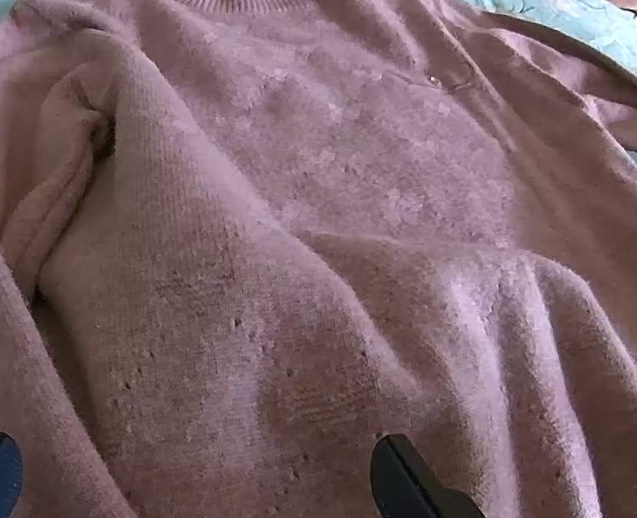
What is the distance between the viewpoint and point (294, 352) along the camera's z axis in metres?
0.134

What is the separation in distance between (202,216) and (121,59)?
0.143 m

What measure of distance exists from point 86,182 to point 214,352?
0.395ft

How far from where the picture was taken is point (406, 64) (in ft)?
1.149

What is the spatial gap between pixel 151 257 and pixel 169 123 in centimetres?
6.5

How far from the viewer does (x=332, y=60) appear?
1.087 feet

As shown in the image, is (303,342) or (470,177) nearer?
(303,342)

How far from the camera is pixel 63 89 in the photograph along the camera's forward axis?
25.1cm

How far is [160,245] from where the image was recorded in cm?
14.1

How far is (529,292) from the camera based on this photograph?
7.85 inches

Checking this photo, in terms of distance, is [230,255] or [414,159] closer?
[230,255]

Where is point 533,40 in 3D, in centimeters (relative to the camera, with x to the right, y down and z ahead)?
(21.4, -20.4, 41.3)

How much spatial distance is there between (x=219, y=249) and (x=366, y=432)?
6.6 cm

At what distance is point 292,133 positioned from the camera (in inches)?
10.70

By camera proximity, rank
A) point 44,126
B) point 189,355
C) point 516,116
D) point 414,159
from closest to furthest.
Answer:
point 189,355 < point 44,126 < point 414,159 < point 516,116

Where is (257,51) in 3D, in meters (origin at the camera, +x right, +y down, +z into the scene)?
(-0.035, -0.139, 0.315)

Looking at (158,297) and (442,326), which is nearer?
(158,297)

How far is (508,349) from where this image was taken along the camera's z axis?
180 millimetres

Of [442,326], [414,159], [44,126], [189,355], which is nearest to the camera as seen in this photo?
[189,355]

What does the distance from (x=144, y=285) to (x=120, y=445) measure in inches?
1.79

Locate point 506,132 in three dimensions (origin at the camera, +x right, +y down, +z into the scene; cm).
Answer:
(13.4, -8.7, 32.4)

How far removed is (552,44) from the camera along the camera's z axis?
419 millimetres

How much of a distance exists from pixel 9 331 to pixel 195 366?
0.056 meters
